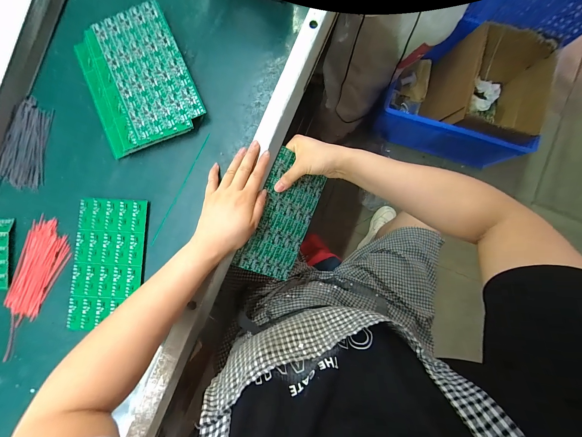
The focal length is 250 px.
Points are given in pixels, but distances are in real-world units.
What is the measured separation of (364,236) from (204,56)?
89.6 centimetres

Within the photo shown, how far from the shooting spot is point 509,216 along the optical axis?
0.895ft

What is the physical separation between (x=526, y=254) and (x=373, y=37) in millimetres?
661

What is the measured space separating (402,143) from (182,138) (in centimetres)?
84.7

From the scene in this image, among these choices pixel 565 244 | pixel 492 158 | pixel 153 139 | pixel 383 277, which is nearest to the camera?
pixel 565 244

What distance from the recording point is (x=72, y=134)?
15.37 inches

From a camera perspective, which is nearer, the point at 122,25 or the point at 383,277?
the point at 122,25

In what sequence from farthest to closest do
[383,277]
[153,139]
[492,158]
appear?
[492,158]
[383,277]
[153,139]

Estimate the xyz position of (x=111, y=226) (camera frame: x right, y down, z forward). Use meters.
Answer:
(-0.266, 0.011, 0.374)

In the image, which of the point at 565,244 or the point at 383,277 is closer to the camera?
the point at 565,244

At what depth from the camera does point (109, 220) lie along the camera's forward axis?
0.373 m

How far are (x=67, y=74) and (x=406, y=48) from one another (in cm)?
78.8

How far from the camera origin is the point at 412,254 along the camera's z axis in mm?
542

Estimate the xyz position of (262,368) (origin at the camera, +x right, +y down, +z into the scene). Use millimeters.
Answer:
(-25, 132, 222)

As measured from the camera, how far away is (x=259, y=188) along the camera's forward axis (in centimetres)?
35.8

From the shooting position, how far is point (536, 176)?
1024mm

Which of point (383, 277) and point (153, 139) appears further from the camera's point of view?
point (383, 277)

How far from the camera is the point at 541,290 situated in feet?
0.872

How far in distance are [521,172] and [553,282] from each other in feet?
3.453

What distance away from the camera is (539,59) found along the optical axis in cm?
84.9

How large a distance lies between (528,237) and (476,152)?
2.971ft

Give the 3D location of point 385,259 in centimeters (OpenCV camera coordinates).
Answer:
(20.7, 9.0, 55.2)

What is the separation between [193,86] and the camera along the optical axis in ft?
1.203
